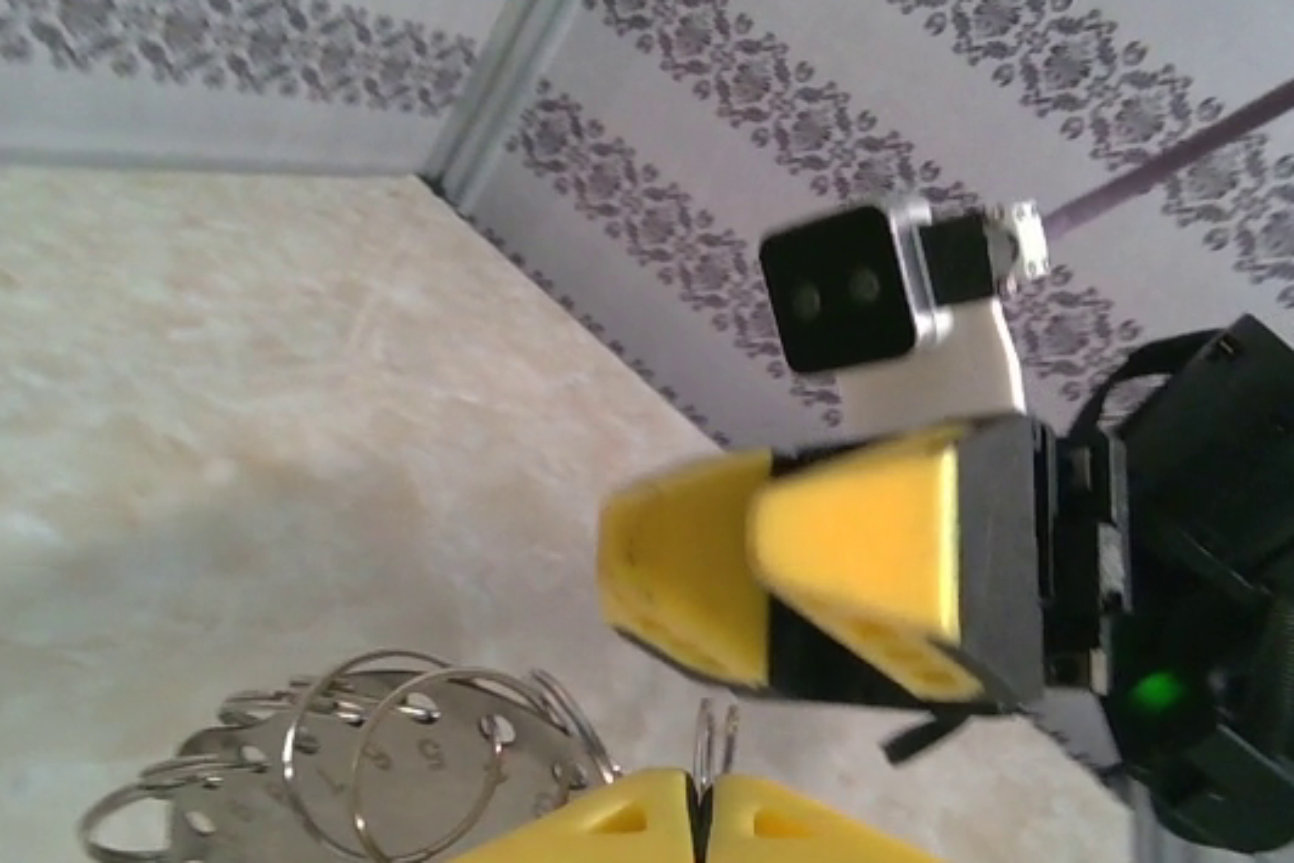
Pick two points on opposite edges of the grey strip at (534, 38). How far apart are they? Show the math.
Real size: about 4.6 cm
Opposite edges: (500, 20), (554, 49)
Size in pixels = sqrt((554 - 500)^2 + (49 - 20)^2) = 61 px
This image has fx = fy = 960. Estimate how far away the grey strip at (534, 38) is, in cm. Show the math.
Distance from the camera = focal length * real size / size in pixels = 960 * 4.6 / 61 = 72.4 cm
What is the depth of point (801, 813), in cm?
8.2
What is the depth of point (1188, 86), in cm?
60.7
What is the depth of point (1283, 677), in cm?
27.2
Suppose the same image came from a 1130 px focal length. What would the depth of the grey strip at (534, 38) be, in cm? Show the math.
Distance from the camera = focal length * real size / size in pixels = 1130 * 4.6 / 61 = 85.2 cm
